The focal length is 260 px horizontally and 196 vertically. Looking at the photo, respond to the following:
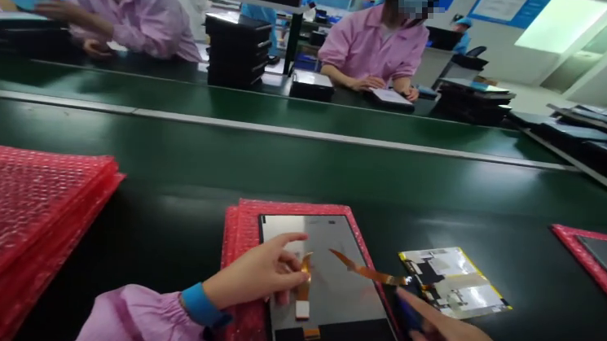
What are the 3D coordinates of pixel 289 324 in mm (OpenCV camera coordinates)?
(-16, 225, 265)

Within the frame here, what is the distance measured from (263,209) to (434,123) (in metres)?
0.96

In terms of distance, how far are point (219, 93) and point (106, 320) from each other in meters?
0.98

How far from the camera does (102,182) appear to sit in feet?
1.16

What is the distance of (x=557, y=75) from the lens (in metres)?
6.39

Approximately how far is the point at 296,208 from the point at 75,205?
30.1 centimetres

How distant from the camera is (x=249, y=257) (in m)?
0.27

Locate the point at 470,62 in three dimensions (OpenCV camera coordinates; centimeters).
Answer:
(228.3, -194.4, 379.4)

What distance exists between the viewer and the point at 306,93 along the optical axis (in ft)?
3.41

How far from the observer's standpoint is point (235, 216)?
0.40 meters

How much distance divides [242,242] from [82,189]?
0.23m

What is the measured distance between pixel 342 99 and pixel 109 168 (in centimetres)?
116.4

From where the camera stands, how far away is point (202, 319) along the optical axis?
22.6cm

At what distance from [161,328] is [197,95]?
4.384 feet

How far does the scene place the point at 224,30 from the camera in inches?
33.08

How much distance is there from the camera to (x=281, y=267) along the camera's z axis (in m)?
0.31

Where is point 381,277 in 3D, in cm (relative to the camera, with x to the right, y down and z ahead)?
(9.3, 17.0, 29.9)

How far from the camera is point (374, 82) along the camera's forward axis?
112.7 cm
